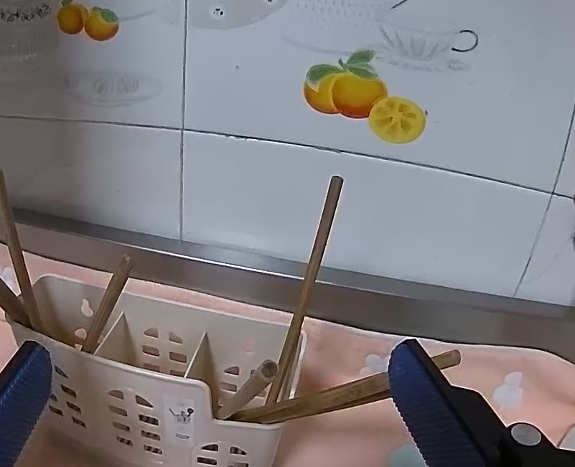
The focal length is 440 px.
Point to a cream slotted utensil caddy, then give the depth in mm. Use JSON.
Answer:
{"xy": [161, 404], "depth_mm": 245}

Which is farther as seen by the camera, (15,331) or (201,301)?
(201,301)

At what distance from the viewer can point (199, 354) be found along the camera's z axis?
292mm

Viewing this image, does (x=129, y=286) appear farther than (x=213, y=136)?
Yes

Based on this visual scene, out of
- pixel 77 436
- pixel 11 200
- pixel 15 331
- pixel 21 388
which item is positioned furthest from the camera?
pixel 11 200

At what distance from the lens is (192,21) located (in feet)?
1.043

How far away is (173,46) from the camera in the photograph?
33.0 centimetres

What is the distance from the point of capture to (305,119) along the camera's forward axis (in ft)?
1.133

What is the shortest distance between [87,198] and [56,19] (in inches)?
7.10

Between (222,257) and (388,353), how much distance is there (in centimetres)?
17.9

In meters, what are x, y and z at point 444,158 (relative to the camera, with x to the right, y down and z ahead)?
(0.130, -0.059, 0.343)

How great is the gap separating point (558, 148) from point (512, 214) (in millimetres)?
72

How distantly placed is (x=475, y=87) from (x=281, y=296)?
0.243m

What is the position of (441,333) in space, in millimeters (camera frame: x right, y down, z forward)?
(145, 92, 389)

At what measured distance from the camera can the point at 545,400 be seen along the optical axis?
0.383 metres

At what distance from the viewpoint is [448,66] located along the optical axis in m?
0.309

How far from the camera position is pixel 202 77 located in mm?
339

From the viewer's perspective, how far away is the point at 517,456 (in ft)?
0.234
